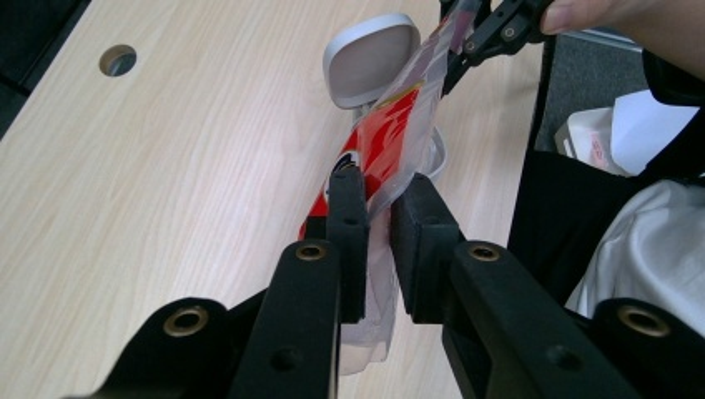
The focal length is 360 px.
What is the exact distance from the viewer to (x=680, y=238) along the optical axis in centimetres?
36.0

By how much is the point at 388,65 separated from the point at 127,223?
0.326 m

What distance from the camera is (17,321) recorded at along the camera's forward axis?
0.369 meters

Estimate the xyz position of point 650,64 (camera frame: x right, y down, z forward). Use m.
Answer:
(0.306, -0.139, 0.367)

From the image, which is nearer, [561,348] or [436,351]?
[561,348]

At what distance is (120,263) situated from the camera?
38.3cm

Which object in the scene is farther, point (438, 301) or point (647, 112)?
point (647, 112)

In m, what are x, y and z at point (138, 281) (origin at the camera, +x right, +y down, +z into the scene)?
(-0.224, 0.086, 0.376)

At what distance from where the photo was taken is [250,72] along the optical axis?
17.63 inches

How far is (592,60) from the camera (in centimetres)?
114.5

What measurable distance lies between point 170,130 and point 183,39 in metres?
0.133

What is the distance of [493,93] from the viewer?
425 mm

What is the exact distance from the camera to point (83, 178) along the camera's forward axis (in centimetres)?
41.4

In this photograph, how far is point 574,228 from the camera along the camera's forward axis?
444 mm

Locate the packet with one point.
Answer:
(391, 140)

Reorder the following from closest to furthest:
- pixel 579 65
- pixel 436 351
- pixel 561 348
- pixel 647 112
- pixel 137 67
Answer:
pixel 561 348, pixel 436 351, pixel 137 67, pixel 647 112, pixel 579 65

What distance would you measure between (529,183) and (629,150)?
65.6cm

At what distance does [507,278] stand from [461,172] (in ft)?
1.136
